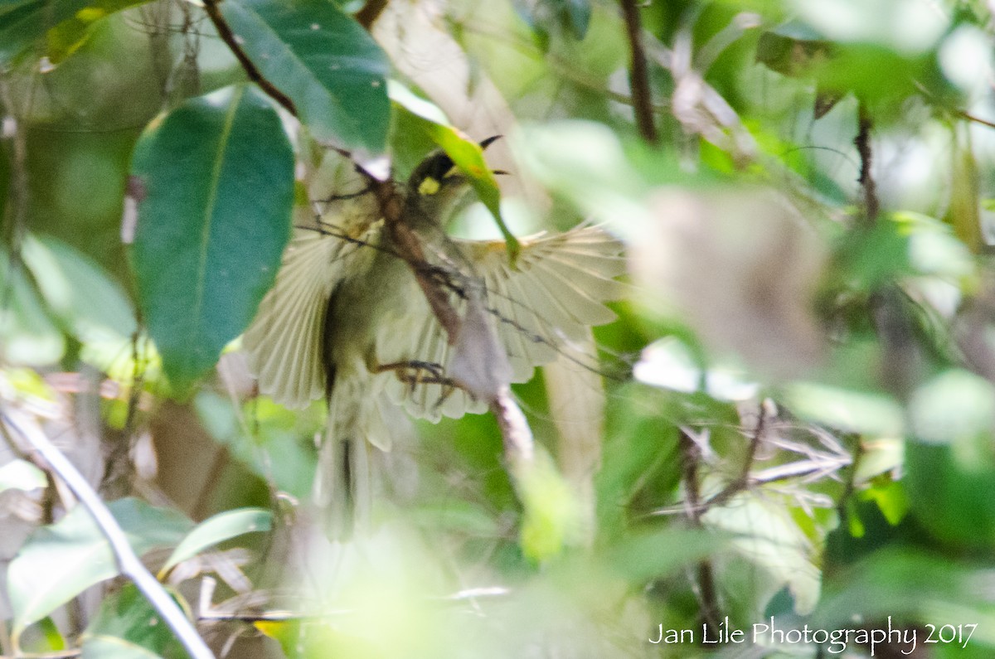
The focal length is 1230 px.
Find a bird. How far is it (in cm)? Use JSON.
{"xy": [392, 322], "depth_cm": 60.4}
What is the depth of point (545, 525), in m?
0.407
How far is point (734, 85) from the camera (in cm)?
57.0
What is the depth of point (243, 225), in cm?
40.2
